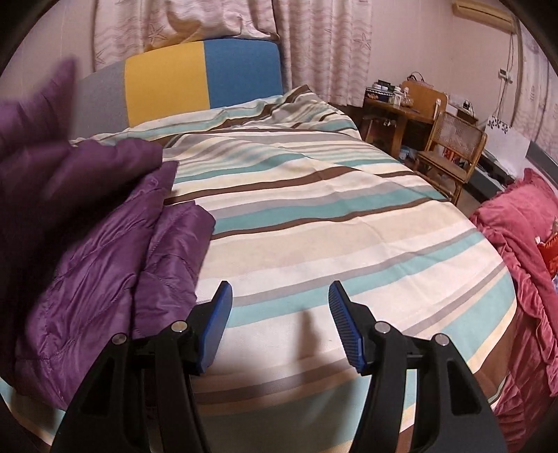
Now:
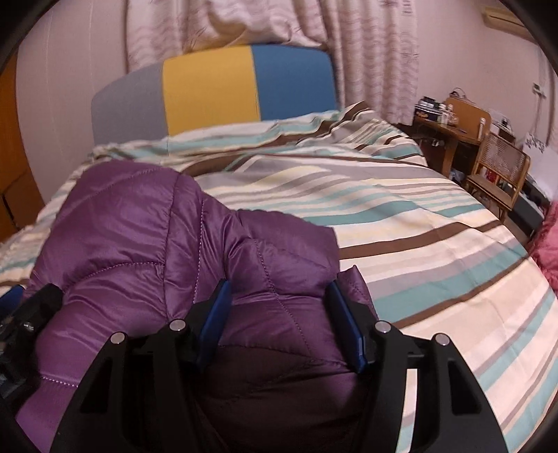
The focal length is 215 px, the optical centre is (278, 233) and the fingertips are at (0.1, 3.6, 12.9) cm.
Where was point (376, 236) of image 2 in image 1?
[261, 179]
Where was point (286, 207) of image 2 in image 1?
[195, 167]
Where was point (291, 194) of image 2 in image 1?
[205, 158]
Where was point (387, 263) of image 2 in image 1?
[260, 194]
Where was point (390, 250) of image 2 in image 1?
[269, 187]
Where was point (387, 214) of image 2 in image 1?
[276, 164]
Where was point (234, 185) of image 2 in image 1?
[167, 156]
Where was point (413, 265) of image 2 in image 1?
[285, 195]
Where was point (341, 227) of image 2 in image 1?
[234, 175]
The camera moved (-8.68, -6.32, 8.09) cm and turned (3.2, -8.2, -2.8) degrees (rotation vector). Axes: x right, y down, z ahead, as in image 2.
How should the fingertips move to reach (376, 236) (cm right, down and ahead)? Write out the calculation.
Same point in image 1: (261, 179)
Lens distortion: too large to triangulate
Depth: about 21.9 cm
Right of the camera: about 10.7 cm
Down from the camera: about 0.3 cm
Offset = (right, down, depth) - fingertips = (10.7, 0.3, 21.9) - (0.1, 3.6, 12.9) = (10.6, -3.3, 9.0) cm
Between the fingers? no
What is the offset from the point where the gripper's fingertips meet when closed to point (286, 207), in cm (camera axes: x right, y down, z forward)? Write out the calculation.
Same point in image 1: (195, 167)
Lens distortion: too large to triangulate
Depth: about 26.1 cm
Right of the camera = (x - centre x) * depth / focal length = (286 - 278) * 26.1 / 215 = 1.0 cm
Down from the camera = (y - centre y) * depth / focal length = (207 - 233) * 26.1 / 215 = -3.2 cm
Offset = (right, down, depth) - fingertips = (1.0, -3.2, 26.1) - (0.1, 3.6, 12.9) = (0.9, -6.8, 13.2) cm
Between the fingers? no
